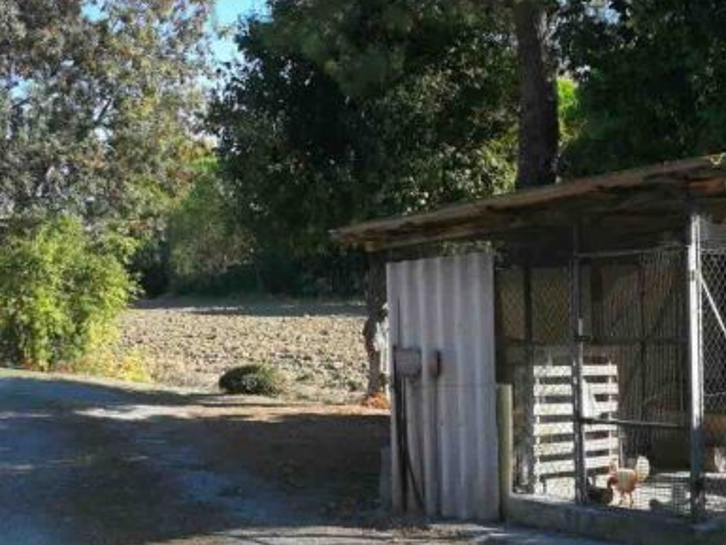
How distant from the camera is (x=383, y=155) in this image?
1513cm

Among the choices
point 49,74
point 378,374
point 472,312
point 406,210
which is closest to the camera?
point 472,312

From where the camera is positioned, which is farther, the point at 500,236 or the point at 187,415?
the point at 187,415

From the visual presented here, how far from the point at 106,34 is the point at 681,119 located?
66.6ft

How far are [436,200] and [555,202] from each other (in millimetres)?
7297

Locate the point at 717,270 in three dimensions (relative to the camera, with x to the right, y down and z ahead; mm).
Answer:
(3363, -18, 11144)

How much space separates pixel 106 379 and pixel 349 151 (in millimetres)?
9926

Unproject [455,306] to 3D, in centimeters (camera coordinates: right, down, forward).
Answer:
(74, 27, 943)

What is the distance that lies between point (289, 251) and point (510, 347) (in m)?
7.90

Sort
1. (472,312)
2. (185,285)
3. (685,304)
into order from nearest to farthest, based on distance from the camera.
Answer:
(685,304) < (472,312) < (185,285)

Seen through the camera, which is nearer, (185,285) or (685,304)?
(685,304)

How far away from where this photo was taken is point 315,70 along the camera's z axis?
1557 centimetres

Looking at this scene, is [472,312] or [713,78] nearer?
[472,312]

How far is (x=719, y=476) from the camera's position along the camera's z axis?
10098mm

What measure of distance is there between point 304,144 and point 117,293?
1226 cm

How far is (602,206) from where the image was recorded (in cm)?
849

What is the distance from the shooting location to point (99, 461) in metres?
12.4

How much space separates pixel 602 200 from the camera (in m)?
8.37

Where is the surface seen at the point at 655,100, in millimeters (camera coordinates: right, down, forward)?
(3076, -1805, 12408)

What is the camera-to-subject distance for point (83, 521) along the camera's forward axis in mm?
9483

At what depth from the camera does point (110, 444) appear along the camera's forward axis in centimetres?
1360

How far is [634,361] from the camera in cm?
1112

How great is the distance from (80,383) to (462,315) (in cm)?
1354
